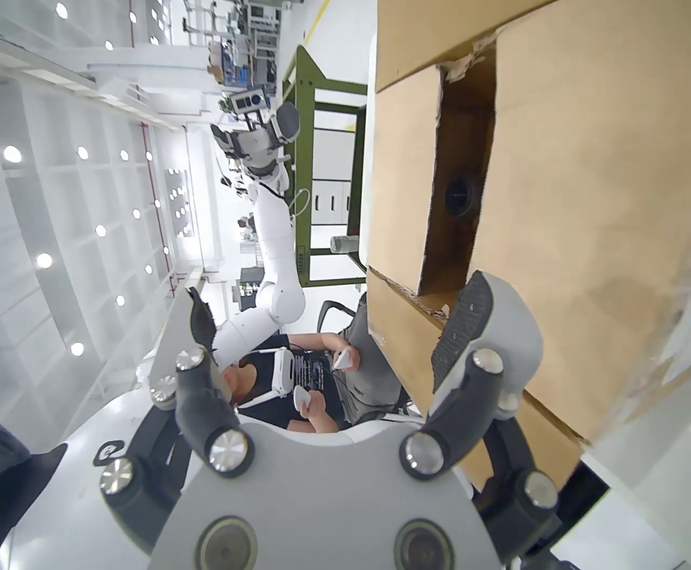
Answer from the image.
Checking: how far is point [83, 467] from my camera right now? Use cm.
26

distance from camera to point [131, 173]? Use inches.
214

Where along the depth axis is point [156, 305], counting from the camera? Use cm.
583

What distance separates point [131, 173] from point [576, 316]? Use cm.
737

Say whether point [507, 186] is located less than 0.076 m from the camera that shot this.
No.

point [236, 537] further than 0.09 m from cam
No.

